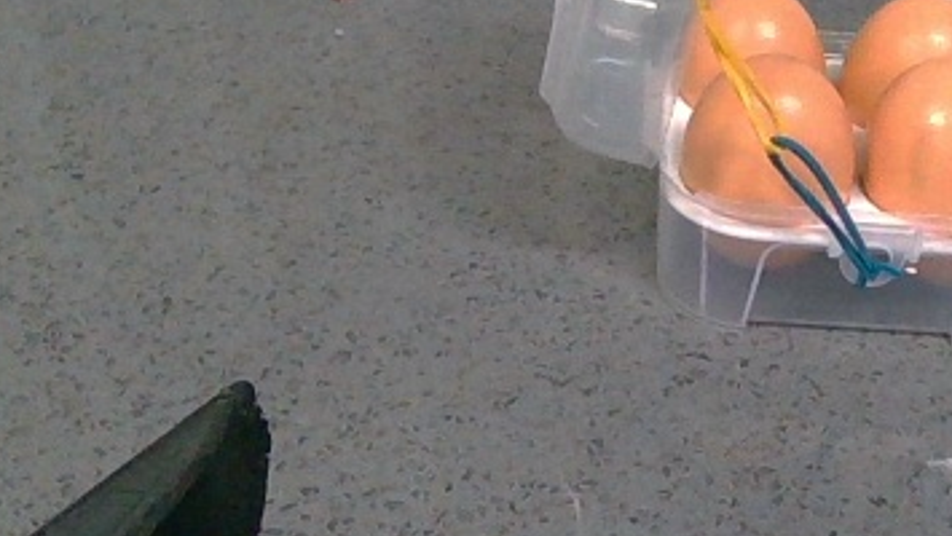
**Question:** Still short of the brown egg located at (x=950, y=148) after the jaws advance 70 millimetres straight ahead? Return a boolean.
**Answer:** true

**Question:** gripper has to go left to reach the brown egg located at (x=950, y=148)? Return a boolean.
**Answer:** false

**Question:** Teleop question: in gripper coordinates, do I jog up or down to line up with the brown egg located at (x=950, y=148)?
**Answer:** down

